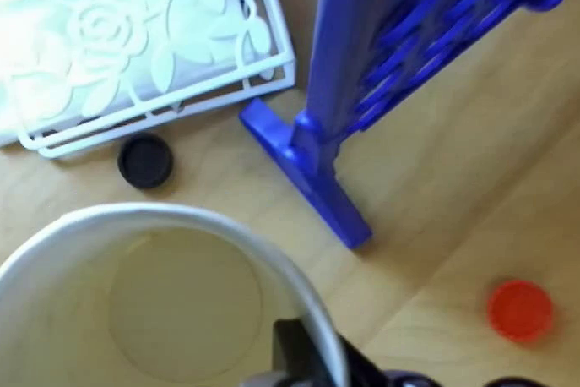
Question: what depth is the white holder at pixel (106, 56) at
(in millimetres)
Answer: 324 mm

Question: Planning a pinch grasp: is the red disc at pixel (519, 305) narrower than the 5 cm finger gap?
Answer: yes

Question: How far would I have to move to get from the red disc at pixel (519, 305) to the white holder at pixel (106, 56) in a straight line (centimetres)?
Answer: 25.5 cm

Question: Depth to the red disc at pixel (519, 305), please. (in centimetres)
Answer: 33.0 cm

